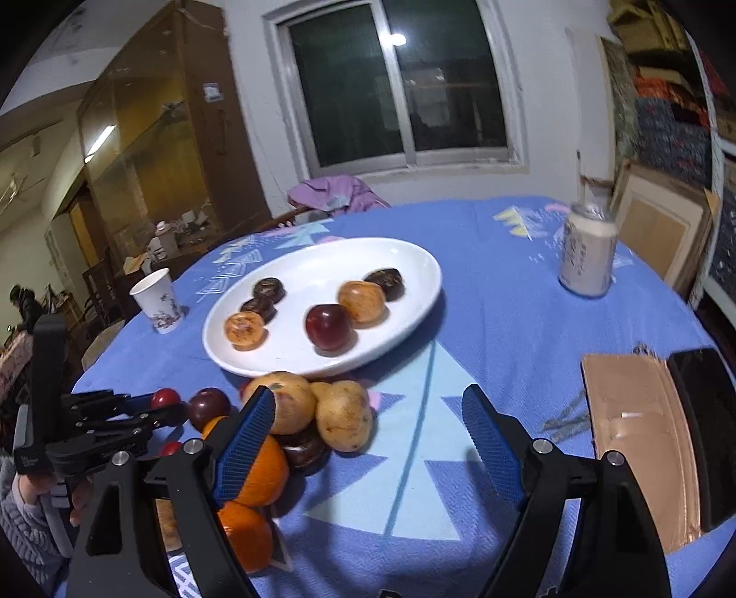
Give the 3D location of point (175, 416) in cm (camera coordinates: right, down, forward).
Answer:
(-16.9, 8.9, 19.1)

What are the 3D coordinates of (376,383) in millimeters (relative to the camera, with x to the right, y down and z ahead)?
(6, 54, 214)

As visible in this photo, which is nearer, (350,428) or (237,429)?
(237,429)

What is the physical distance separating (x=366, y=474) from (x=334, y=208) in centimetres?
108.9

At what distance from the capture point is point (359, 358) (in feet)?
0.627

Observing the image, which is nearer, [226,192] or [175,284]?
[175,284]

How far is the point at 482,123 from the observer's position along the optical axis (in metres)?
1.110

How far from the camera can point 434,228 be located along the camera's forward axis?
0.454 meters

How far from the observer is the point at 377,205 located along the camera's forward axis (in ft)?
3.224

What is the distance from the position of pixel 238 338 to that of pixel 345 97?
4.881 ft

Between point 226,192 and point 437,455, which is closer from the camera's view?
point 437,455

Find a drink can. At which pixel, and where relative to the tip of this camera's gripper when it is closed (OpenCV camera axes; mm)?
(589, 250), offset (216, -99, 84)

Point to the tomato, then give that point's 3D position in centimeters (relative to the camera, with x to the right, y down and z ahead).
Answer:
[166,398], at (-18.3, 7.6, 19.9)

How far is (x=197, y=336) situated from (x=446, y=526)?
0.353 metres

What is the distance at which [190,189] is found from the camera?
1.121 metres

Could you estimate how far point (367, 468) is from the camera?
0.158 m

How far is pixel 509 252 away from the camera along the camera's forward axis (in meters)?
0.347

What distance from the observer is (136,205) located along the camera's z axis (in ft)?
4.209

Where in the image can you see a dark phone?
(708, 428)

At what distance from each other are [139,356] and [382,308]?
0.361 metres
